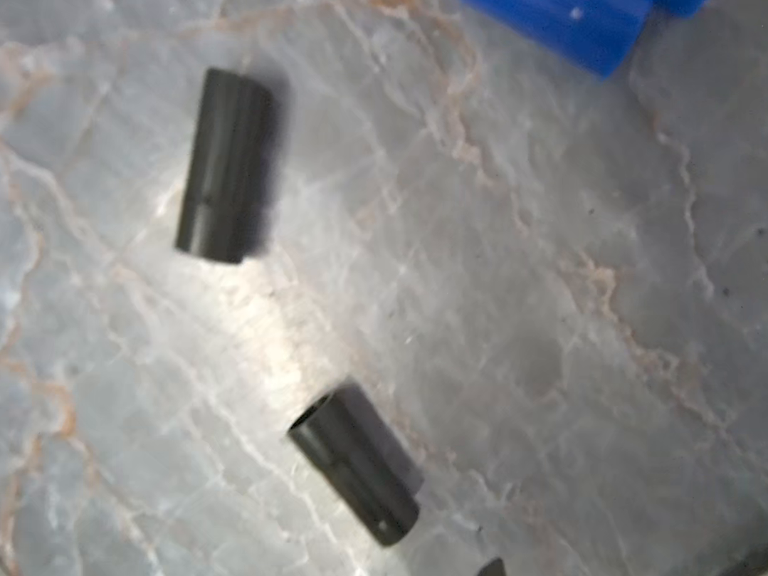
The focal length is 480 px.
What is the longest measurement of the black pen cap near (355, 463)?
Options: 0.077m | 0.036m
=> 0.036m
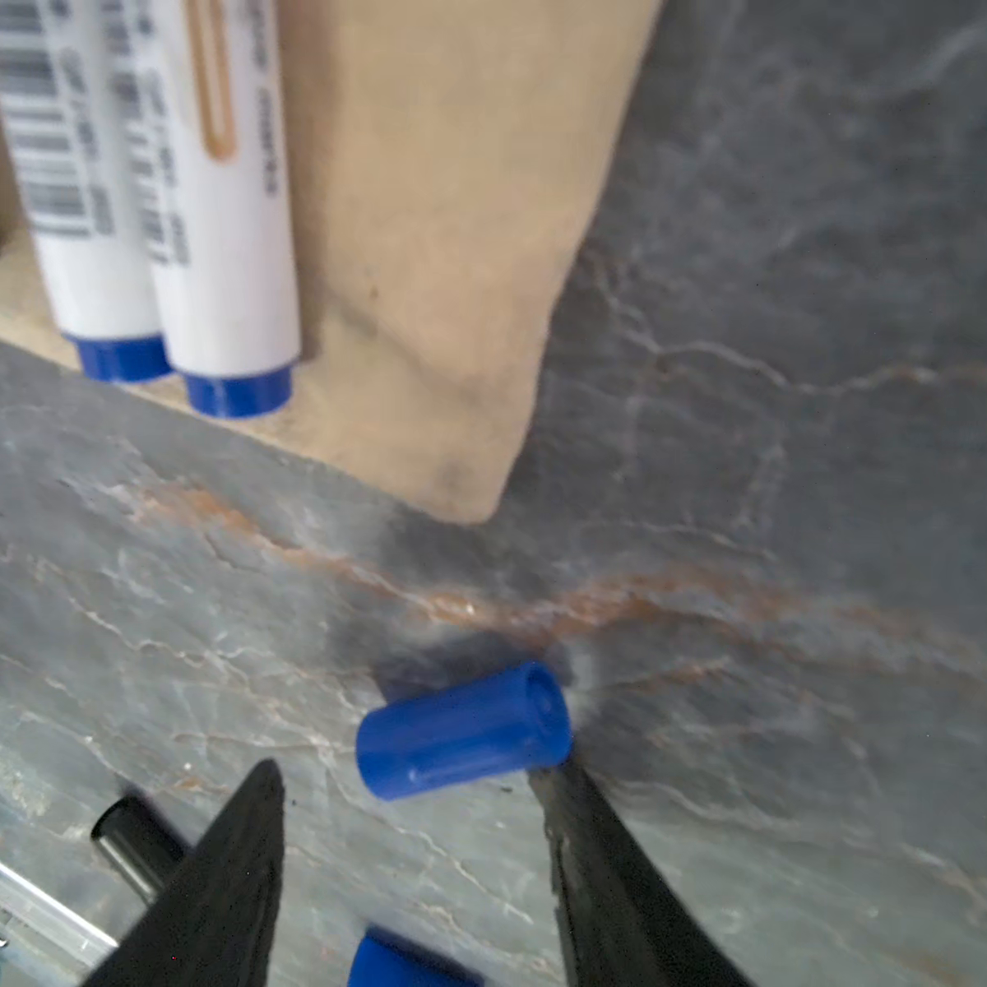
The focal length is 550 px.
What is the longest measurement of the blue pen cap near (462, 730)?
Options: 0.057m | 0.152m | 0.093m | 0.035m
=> 0.035m
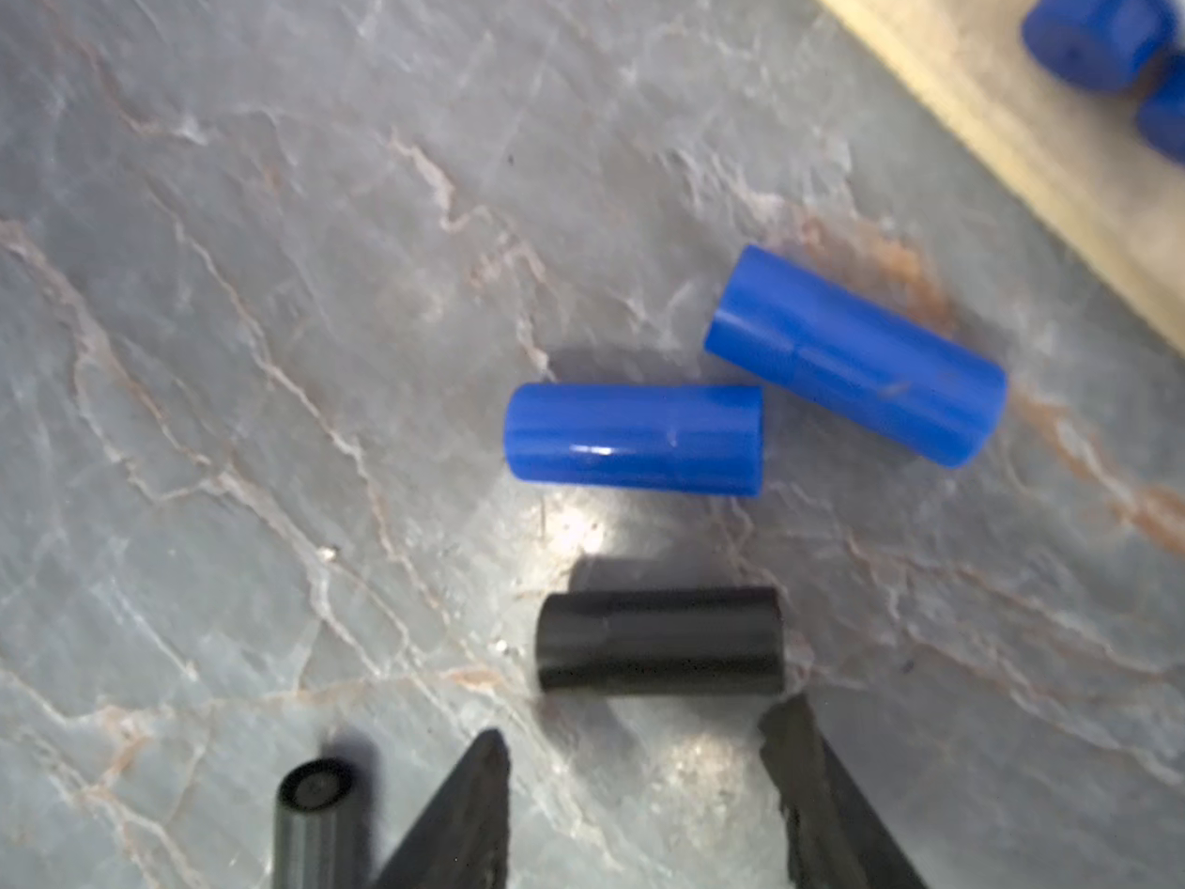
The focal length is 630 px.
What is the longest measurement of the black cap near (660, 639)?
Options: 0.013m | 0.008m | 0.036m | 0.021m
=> 0.036m
